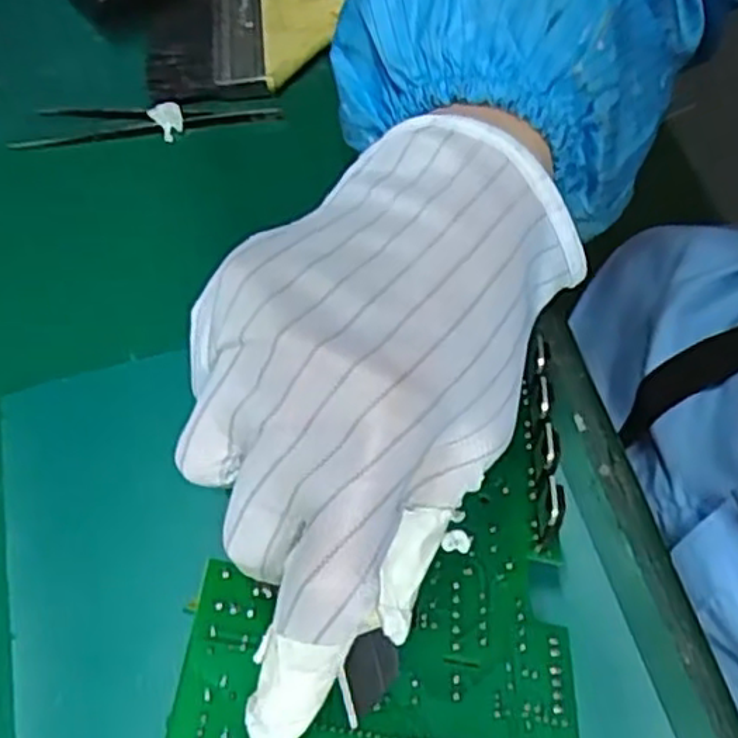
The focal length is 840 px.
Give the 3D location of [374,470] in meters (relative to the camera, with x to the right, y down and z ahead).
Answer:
(0.001, 0.024, 0.203)

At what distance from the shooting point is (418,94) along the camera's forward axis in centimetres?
26.8

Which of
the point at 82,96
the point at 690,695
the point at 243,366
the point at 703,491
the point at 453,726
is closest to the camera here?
the point at 243,366

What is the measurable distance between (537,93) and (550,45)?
0.015 meters

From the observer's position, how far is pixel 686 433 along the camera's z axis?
0.403 metres

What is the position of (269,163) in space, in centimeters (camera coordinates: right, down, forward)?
(-5.3, -10.9, 44.0)

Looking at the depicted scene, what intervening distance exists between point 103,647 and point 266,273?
173 mm

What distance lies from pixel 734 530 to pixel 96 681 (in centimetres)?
26.5

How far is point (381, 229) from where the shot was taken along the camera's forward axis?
235mm

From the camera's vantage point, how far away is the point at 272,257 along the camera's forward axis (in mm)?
230

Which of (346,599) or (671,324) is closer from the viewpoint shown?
(346,599)

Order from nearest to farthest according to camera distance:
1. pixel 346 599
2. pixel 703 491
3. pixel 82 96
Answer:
1. pixel 346 599
2. pixel 703 491
3. pixel 82 96

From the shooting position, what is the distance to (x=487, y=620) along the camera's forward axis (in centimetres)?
26.8

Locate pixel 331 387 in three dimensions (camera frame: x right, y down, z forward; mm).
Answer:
(-9, 4, 209)

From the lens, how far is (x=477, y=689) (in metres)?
0.254

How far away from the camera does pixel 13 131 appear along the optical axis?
42.1 cm

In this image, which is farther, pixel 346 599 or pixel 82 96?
pixel 82 96

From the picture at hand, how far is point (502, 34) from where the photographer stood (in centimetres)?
25.3

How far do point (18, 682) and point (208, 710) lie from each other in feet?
0.379

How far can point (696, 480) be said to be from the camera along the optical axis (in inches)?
15.31

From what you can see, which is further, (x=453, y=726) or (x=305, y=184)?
(x=305, y=184)

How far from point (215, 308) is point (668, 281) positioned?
29.7cm

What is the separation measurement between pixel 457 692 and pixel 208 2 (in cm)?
36.7
